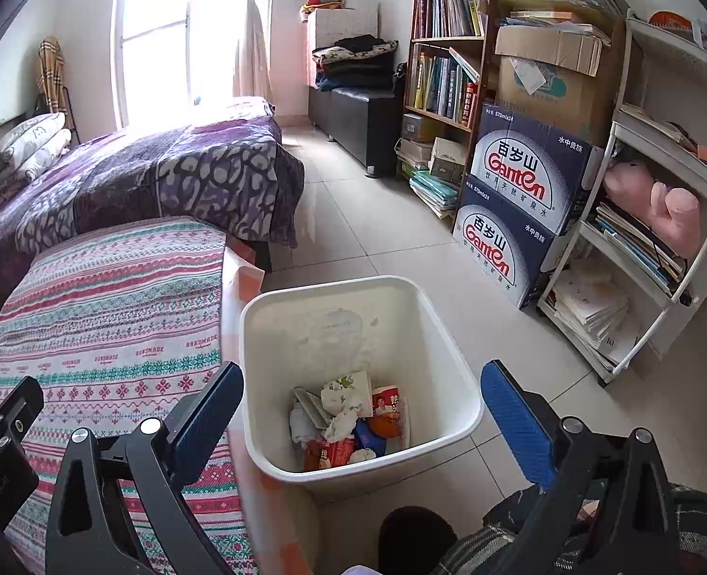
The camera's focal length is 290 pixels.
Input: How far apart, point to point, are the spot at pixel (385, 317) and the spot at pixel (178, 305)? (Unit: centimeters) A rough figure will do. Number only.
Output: 28
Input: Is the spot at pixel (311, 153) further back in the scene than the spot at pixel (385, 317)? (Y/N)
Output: Y
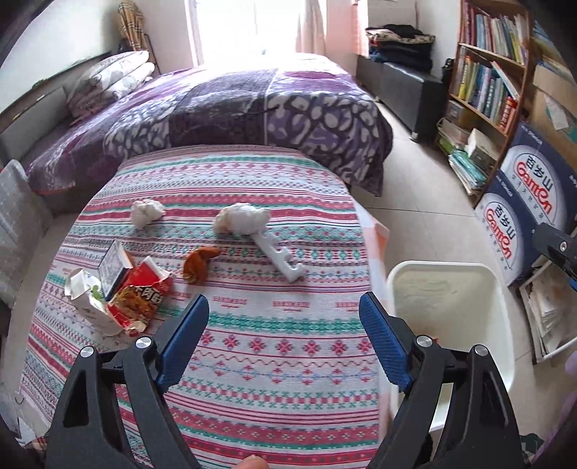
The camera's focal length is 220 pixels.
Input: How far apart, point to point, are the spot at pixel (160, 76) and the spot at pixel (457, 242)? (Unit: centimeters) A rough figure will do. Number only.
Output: 242
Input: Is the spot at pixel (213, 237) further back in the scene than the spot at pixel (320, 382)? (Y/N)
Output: Y
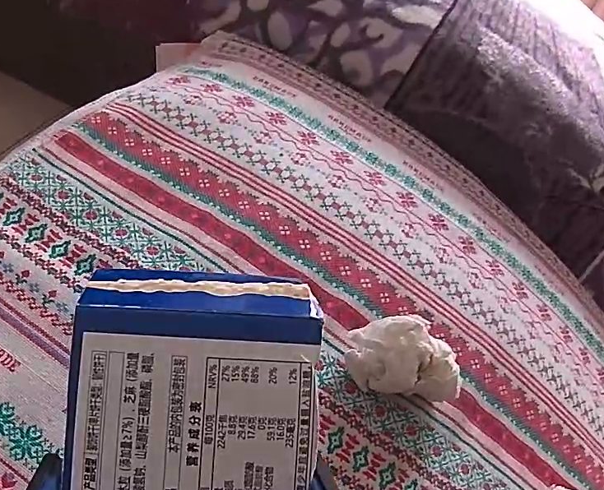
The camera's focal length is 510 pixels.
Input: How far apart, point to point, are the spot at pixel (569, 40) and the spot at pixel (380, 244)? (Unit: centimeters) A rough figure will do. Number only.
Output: 67
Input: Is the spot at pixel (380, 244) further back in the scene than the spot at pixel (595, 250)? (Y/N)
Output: N
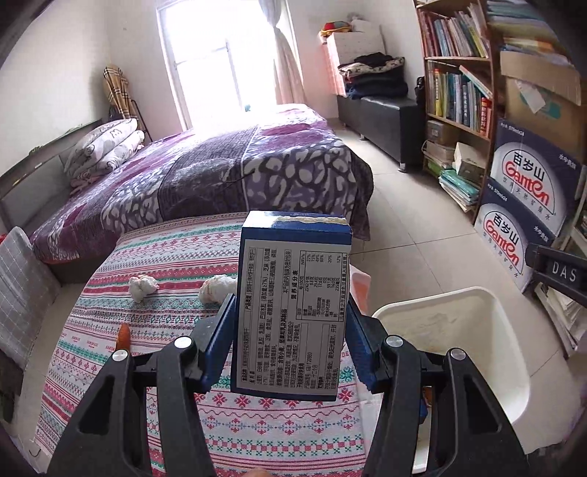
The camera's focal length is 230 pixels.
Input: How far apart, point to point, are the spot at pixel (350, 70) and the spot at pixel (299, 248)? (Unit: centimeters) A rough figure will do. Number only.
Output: 177
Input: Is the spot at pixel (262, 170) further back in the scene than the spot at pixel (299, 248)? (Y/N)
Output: Y
